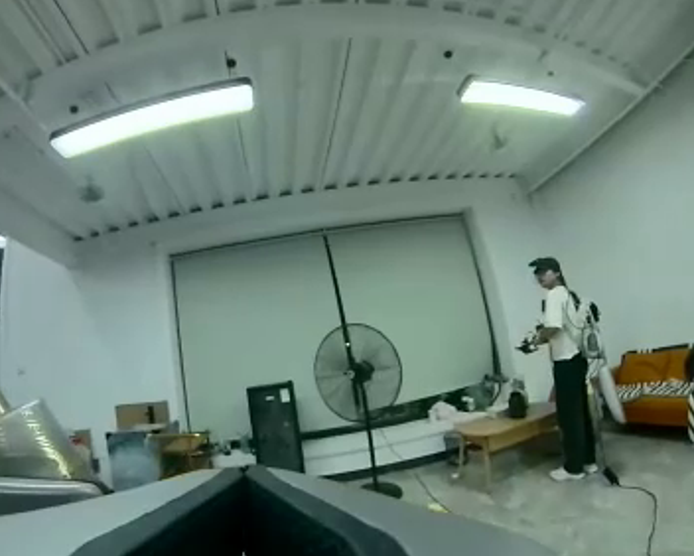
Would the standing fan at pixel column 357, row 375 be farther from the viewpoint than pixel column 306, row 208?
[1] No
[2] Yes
1
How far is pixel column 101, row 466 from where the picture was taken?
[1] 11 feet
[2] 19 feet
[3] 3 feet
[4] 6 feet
4
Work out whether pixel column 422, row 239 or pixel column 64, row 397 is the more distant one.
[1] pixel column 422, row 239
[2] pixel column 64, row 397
1
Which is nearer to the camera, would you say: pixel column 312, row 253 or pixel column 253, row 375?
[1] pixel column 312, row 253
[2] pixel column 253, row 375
2
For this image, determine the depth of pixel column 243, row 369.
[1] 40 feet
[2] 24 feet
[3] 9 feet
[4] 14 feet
3
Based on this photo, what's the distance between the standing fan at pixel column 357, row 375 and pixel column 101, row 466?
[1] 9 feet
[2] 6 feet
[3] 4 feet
1
